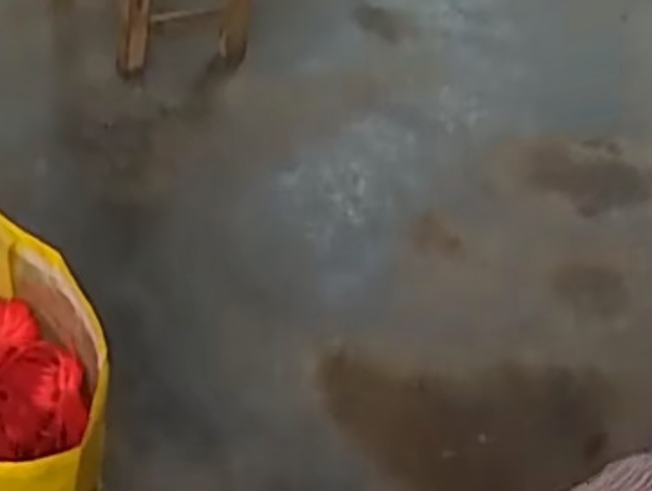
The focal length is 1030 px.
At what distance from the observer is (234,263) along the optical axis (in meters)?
1.18

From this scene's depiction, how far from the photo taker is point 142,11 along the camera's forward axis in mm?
1289

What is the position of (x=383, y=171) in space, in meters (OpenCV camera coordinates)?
(0.069, -0.092, 1.307)

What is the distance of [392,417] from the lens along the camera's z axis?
1012 millimetres

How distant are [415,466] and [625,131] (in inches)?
26.14

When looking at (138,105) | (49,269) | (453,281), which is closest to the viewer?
(49,269)

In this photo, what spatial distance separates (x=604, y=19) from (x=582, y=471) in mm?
890

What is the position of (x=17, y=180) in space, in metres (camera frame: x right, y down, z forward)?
(-0.323, -0.069, 1.051)

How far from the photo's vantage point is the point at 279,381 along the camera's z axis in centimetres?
102.1

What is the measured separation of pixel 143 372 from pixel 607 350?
48.8 cm

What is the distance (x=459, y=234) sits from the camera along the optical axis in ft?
3.93

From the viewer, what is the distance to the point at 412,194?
4.229 feet

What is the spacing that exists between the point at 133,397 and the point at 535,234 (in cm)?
53.3

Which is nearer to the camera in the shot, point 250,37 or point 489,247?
point 489,247

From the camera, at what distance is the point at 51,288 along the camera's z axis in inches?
29.99

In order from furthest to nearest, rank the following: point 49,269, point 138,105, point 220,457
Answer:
1. point 138,105
2. point 220,457
3. point 49,269

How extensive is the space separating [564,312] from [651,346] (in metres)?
0.10

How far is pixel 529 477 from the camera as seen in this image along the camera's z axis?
969 millimetres

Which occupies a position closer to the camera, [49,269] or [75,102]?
[49,269]

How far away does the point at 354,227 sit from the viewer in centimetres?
114.9

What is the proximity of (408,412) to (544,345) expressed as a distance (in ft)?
0.63

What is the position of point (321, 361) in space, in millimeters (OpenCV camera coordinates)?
(-5, 118, 1049)

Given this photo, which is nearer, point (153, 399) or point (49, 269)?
point (49, 269)
